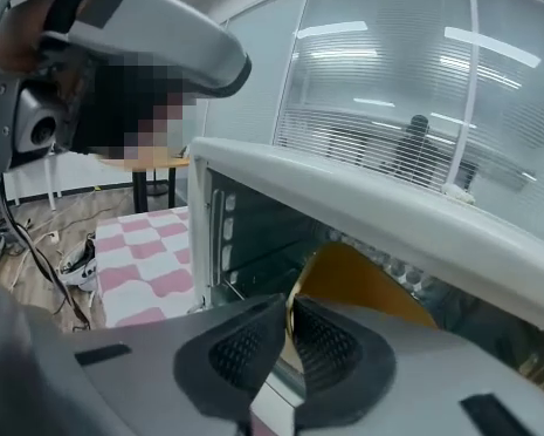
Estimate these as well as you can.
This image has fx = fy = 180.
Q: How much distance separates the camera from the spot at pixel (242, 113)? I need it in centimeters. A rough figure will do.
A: 137 cm
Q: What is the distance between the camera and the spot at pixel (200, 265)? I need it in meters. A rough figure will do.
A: 0.23 m
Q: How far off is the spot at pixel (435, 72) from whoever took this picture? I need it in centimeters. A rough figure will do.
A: 44 cm
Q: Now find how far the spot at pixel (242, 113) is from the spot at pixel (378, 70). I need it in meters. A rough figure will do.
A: 1.09 m
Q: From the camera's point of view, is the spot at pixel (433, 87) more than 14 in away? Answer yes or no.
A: Yes
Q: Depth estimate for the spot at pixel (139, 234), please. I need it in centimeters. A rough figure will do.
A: 43 cm
